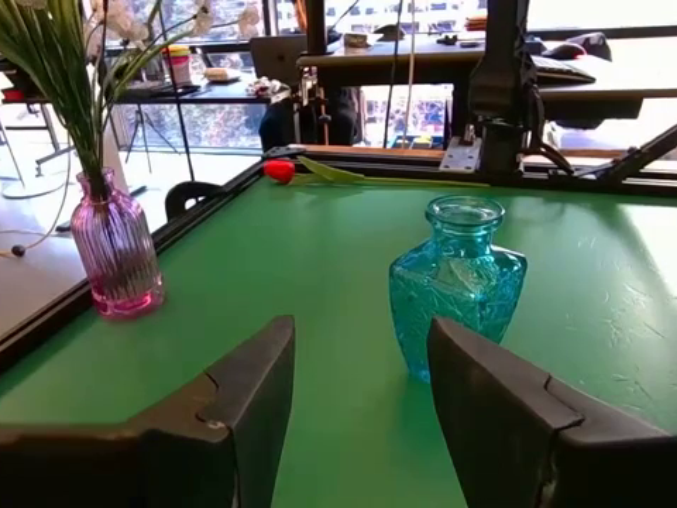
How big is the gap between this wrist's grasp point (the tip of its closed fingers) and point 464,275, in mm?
181

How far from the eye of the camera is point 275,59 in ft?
7.271

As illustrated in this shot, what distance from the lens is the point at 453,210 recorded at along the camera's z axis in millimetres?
283

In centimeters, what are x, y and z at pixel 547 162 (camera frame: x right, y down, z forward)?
(31.4, -13.7, 69.7)

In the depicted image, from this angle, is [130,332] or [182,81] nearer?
[130,332]

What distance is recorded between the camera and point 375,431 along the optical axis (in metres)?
0.293

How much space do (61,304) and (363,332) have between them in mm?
272

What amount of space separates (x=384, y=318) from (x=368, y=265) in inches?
3.56

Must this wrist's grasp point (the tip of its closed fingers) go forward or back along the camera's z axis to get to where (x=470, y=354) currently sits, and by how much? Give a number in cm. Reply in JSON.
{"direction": "back", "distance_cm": 2.6}

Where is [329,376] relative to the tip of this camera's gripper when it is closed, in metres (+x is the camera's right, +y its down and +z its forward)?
(-0.013, 0.070, 0.228)

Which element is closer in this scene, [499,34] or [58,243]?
[499,34]

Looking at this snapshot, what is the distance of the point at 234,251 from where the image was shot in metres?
0.511

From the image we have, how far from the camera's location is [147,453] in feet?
0.112

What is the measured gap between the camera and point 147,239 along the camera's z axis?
39.7 centimetres

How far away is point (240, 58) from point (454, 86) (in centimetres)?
227.0

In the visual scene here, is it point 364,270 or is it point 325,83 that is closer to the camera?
point 364,270

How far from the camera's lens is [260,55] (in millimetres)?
2258

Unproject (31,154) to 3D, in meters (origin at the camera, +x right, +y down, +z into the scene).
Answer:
(-2.668, -0.866, 3.851)

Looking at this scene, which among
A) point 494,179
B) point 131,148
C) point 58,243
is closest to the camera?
point 494,179

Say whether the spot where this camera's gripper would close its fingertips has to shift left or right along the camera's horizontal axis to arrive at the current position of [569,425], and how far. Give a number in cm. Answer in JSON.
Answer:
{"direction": "right", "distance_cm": 2.4}

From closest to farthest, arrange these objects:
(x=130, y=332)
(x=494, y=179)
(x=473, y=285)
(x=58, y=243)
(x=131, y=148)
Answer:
(x=473, y=285) → (x=130, y=332) → (x=494, y=179) → (x=58, y=243) → (x=131, y=148)

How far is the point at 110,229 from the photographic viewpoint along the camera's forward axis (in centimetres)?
37.0

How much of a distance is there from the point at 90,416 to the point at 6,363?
10.2cm

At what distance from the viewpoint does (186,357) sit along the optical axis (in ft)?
1.170

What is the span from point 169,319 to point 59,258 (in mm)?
2599

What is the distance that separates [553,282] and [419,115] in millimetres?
2519

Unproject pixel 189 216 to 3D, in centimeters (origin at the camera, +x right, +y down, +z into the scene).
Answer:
(-18.9, -4.7, 57.4)
